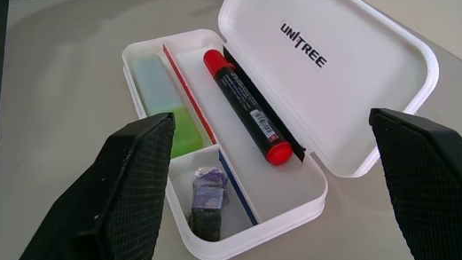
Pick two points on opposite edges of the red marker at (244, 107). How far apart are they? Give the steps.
True size ≈ 1.7 cm
Edge pixels: (236, 113), (256, 100)
Apparent size = √((256 - 236)² + (113 - 100)²) = 24 px
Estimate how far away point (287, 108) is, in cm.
25.0
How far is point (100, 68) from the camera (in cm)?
31.0
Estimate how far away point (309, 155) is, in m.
0.221
